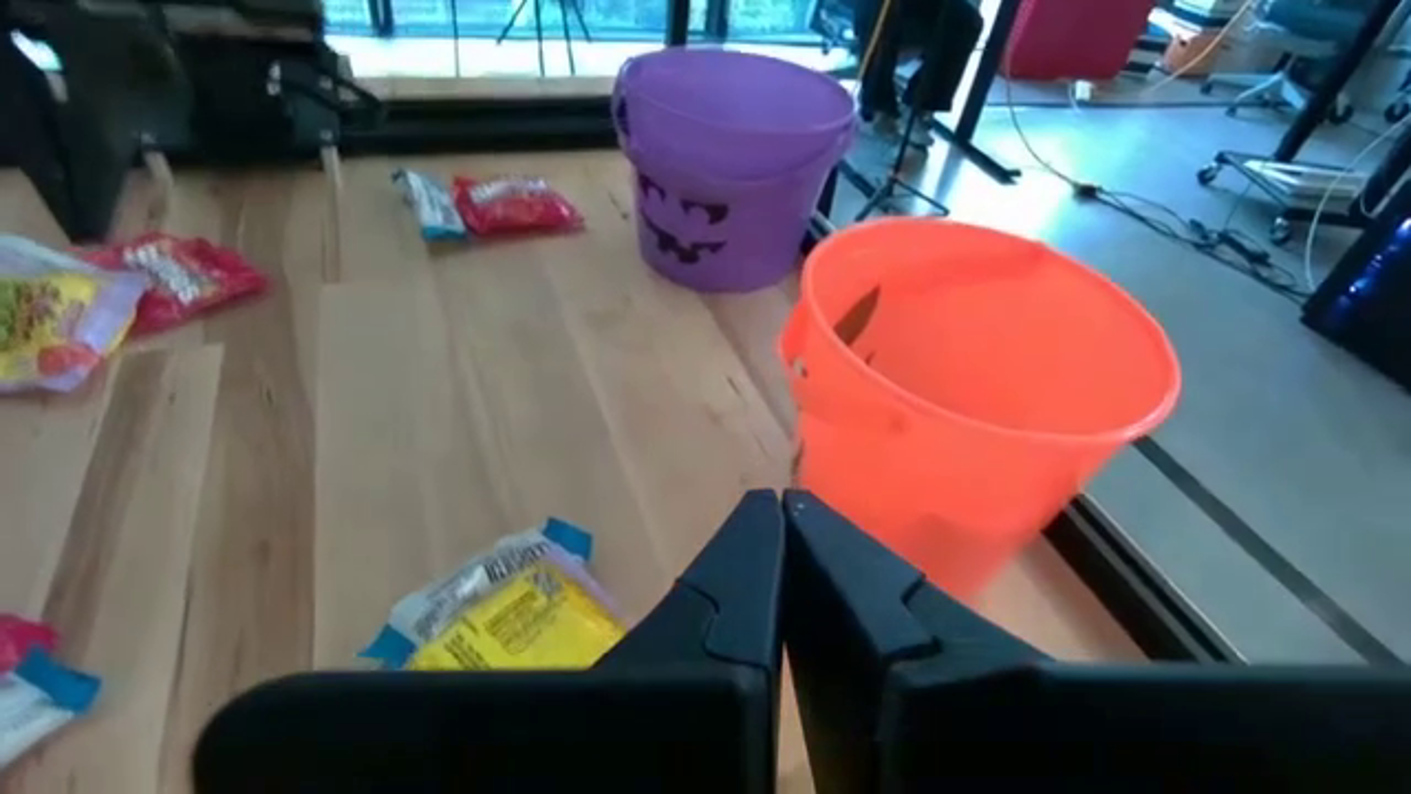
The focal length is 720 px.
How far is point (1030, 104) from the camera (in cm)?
359.4
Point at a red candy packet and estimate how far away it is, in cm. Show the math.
Position in the image: (508, 206)
Edge pixels: (457, 206), (572, 206)
Span in the image = 572 - 457 = 115 px
Physical span ≈ 7.8 cm
Depth = focal length * physical span / span in the image = 720 * 7.8 / 115 = 48.8 cm
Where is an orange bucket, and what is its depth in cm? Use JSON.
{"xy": [982, 365], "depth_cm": 35.6}
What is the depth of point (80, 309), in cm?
35.0
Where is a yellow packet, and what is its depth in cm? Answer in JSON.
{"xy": [541, 627], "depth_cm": 25.4}
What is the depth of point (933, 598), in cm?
7.1
